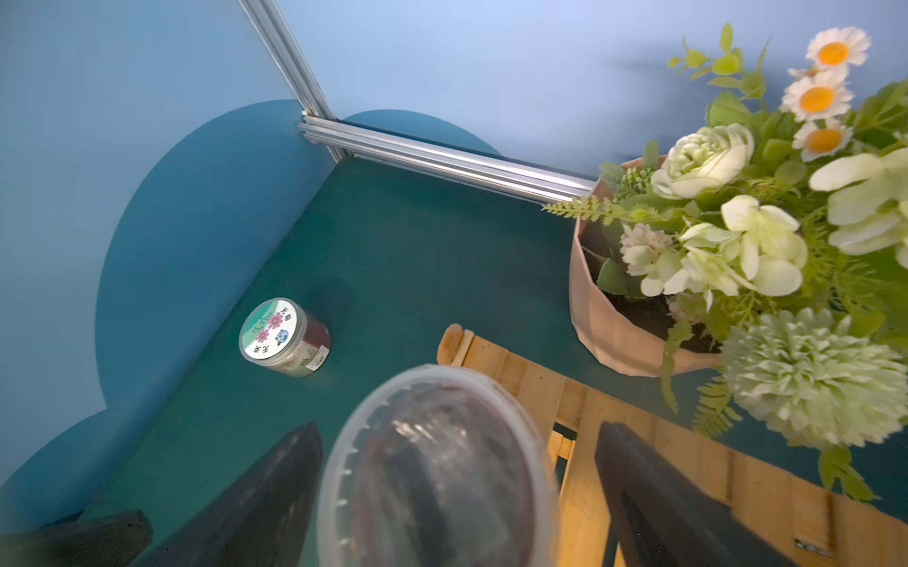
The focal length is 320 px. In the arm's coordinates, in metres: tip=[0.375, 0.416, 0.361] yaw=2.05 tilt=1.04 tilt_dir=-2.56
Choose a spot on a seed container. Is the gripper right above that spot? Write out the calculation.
Seed container: pixel (437, 471)
Going straight down, the gripper lands at: (456, 447)
Error right in the image ≈ -0.004 m
Error up in the image ≈ -0.006 m
Image right, in the arm's axes = (cos(yaw), sin(yaw)) = (cos(2.05), sin(2.05)) = (-0.461, 0.887)
Image up, in the arm's axes = (-sin(yaw), cos(yaw)) = (-0.887, -0.461)
Move = error right * image right + error up * image up = -0.004 * (-0.461, 0.887) + (-0.006) * (-0.887, -0.461) = (0.007, -0.001) m
Target = tip + move = (0.375, 0.416) + (0.007, -0.001) = (0.382, 0.415) m
Length of the move = sqrt(0.007^2 + (-0.001)^2) = 0.007 m
Lined up (within 0.02 m)? 0.007 < 0.02, so yes
